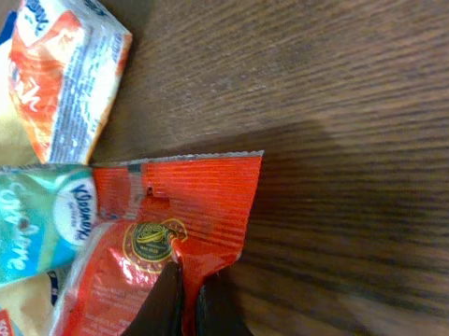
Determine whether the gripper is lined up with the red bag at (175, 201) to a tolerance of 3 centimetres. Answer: yes
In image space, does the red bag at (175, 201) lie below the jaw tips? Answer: no
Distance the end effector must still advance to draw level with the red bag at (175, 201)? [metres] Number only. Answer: 0.024
